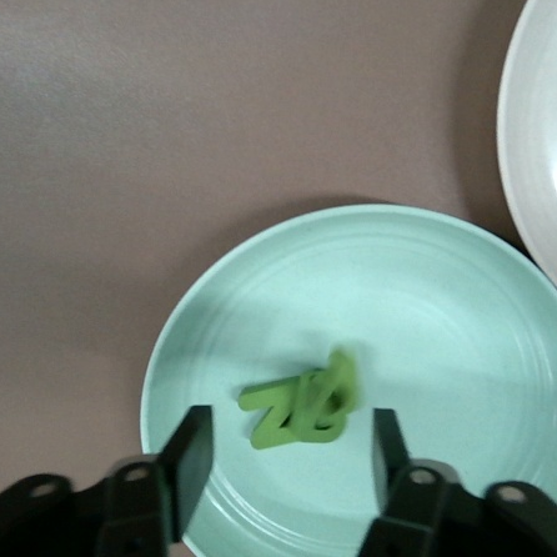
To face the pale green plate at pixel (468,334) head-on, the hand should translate 7.8cm to the right and 2.4cm up.
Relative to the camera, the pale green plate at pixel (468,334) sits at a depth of 22.2cm.
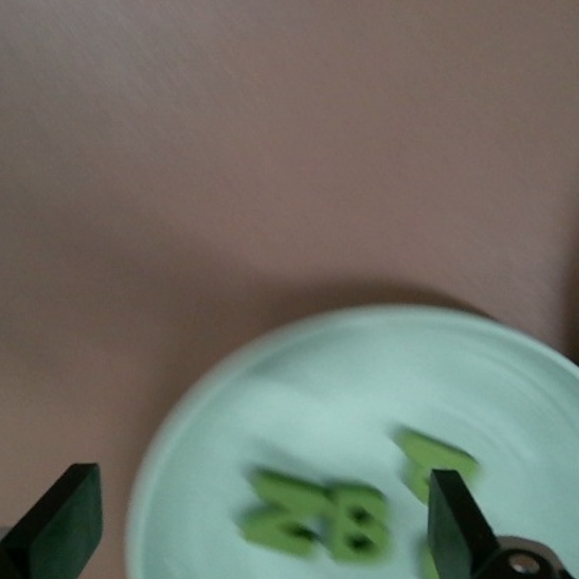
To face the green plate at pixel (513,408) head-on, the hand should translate 9.0cm to the right and 1.1cm up.
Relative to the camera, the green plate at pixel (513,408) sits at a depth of 21.0cm.
